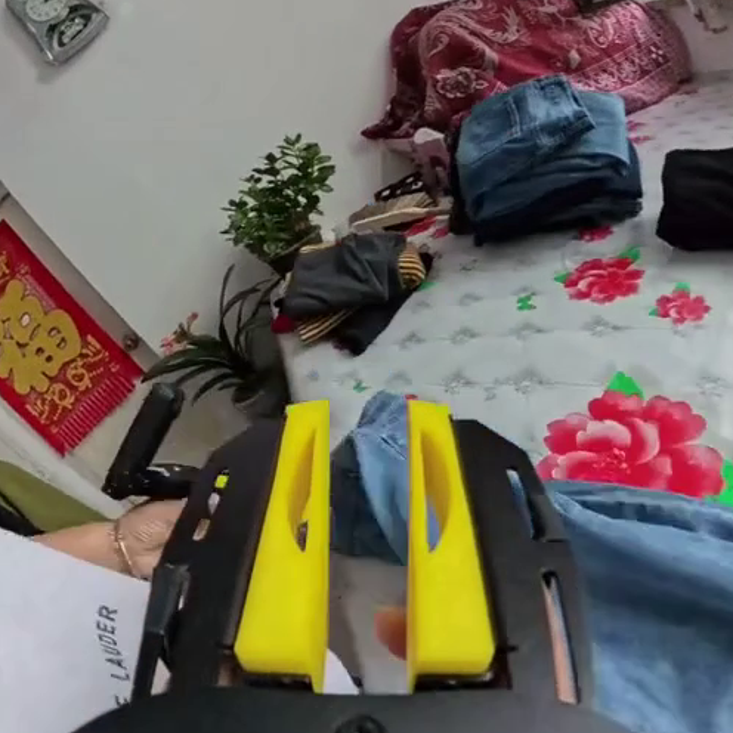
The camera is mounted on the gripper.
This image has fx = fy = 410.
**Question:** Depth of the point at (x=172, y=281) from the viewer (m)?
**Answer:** 1.41 m.

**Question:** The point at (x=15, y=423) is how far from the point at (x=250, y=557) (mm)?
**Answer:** 2185 mm.

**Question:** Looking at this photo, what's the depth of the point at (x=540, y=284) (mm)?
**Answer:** 642 mm.

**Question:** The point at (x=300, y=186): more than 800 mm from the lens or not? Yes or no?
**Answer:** Yes.

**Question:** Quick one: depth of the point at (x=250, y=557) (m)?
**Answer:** 0.07 m.

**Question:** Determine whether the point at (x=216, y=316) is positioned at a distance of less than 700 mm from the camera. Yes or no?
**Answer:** No.

